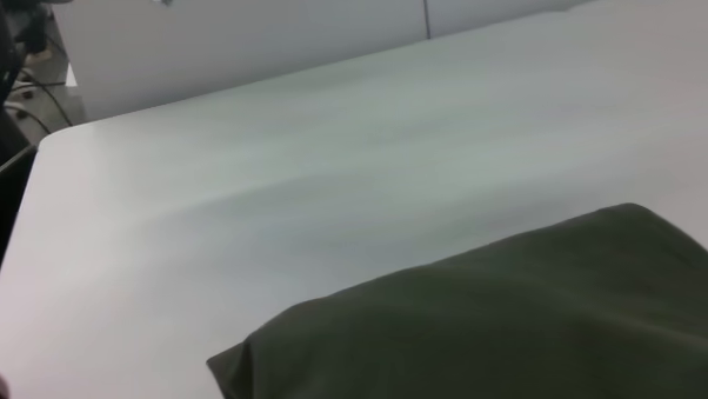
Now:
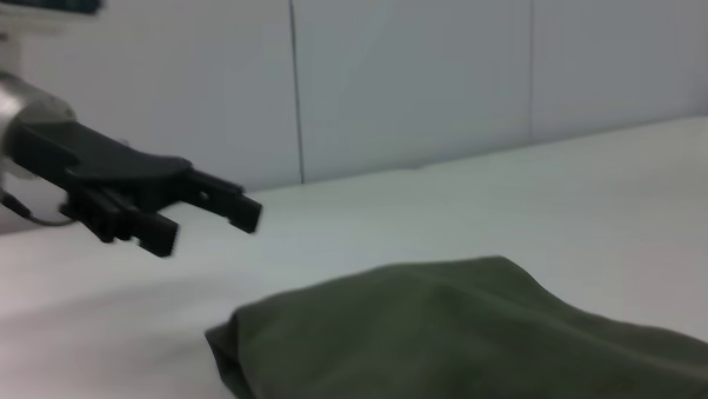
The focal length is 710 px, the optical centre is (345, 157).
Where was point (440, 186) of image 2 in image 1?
[588, 35]
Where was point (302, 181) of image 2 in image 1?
[429, 36]
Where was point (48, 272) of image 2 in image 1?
[157, 158]
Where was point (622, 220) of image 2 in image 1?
out of view
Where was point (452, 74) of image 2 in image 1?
out of view
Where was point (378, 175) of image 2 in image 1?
[513, 25]
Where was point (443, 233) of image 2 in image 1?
[586, 100]
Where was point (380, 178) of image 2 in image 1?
[516, 28]
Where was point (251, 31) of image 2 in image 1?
out of view
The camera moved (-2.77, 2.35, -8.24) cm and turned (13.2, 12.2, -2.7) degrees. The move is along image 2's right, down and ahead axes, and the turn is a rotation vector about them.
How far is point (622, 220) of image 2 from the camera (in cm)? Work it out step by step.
Same point in image 1: out of view, so can't triangulate
Depth: about 67.4 cm
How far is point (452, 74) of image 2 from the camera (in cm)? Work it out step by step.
Same point in image 1: out of view, so can't triangulate
Depth: about 101.7 cm
